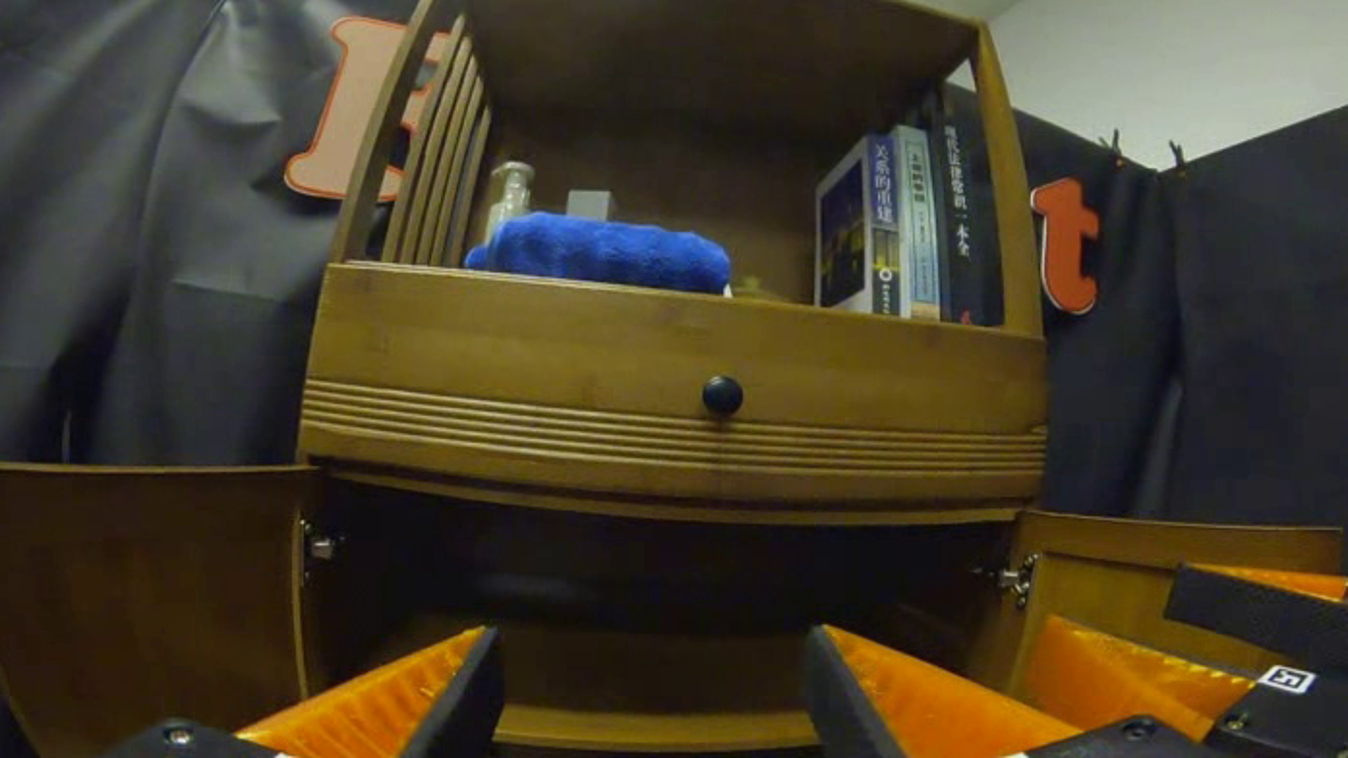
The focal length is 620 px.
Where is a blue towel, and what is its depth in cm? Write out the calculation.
Pixel: (602, 252)
Opposite edges: (489, 238), (729, 266)
Size in the image = sqrt((729 - 489)^2 + (266 - 238)^2) = 242 px
Real size ≈ 16.9 cm
Distance from the camera = focal length * real size / size in the image = 620 * 16.9 / 242 = 43.3 cm
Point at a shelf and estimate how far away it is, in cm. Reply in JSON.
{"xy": [650, 728], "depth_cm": 37.7}
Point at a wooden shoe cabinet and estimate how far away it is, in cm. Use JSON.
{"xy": [670, 389], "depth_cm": 37.1}
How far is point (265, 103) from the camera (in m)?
0.702
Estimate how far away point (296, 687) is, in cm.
30.1
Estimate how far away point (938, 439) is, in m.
0.386
